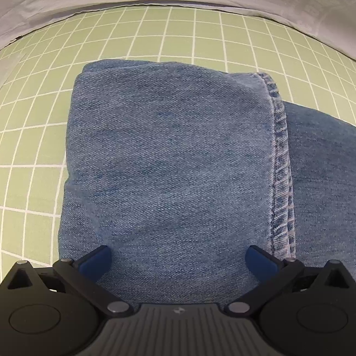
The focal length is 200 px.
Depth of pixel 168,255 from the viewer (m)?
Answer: It's roughly 0.128 m from the lens.
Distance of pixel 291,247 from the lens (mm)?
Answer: Roughly 135 mm from the viewpoint.
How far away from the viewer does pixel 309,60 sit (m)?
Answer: Maybe 0.212 m.
